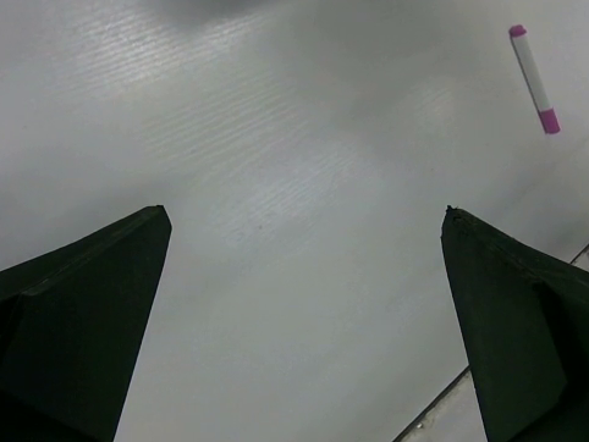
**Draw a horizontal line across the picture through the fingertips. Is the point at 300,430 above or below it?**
Below.

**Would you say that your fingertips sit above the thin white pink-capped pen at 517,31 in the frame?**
No.

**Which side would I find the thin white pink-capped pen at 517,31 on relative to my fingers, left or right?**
Right.

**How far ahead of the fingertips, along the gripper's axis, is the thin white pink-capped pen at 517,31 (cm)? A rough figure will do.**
28 cm.

